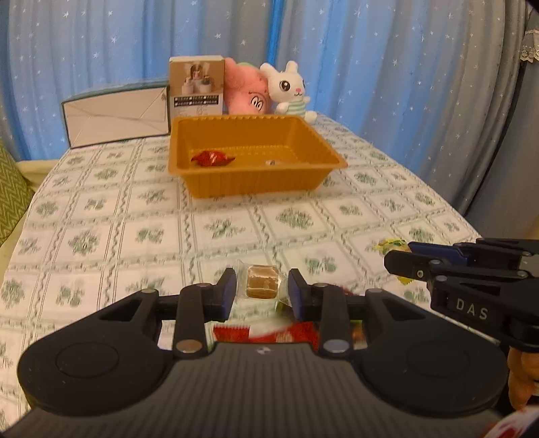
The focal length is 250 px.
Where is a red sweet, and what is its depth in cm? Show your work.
Location: (208, 158)
Edges: (191, 158), (234, 158)
Span in pixels = 234 − 191 = 43 px
Real span ≈ 7.8 cm
Depth = focal length × real span ÷ span in pixels = 250 × 7.8 ÷ 43 = 45.3 cm
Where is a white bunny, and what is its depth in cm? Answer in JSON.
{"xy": [285, 86], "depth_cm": 57.6}
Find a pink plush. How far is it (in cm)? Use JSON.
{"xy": [246, 86], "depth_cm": 58.6}
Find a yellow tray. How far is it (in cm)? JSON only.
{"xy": [191, 134], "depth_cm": 47.2}
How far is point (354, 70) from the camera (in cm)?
80.0
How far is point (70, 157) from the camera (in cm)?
44.9
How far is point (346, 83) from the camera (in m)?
0.834
